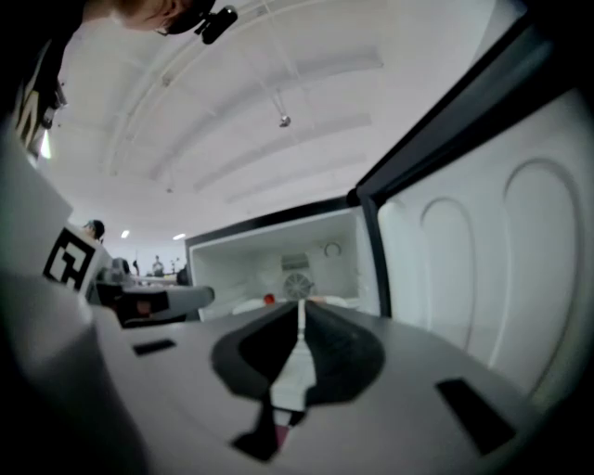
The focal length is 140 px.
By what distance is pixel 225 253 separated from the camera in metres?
0.363

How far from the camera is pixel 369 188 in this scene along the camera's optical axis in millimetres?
123

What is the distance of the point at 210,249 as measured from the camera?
0.287 metres

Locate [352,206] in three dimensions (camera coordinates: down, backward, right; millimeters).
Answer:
(-41, -192, 75)

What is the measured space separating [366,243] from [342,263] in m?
0.216

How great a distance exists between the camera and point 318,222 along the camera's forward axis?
21.3 cm

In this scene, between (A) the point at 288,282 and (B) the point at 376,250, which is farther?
(A) the point at 288,282

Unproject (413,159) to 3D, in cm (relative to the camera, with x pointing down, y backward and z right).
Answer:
(-5.0, -7.1, 7.5)

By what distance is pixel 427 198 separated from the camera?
0.076 m

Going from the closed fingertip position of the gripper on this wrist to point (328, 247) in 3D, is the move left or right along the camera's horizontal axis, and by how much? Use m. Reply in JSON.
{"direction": "right", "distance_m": 0.088}

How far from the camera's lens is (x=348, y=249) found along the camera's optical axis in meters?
0.379

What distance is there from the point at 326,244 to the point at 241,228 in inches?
9.64

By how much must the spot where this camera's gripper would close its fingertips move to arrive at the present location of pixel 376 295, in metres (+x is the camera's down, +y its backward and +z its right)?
(0.031, -0.065, 0.113)

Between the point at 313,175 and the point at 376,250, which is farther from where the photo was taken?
the point at 313,175

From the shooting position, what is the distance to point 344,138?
2.593 meters

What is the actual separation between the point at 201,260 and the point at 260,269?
198mm

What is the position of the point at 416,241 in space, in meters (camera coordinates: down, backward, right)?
(0.005, -0.090, 0.090)

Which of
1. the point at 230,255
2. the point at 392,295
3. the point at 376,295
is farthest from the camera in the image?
the point at 230,255

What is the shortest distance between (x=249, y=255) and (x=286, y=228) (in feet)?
0.993

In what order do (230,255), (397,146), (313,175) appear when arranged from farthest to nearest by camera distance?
(313,175) > (230,255) > (397,146)

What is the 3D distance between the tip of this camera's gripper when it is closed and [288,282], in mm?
331

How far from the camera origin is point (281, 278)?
434mm

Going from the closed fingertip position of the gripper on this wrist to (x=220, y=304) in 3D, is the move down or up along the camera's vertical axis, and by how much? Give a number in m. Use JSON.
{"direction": "down", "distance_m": 0.132}

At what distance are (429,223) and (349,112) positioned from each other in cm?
321.6

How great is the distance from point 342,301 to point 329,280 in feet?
0.238

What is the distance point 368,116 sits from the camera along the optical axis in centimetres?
215.5

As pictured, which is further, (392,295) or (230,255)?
(230,255)
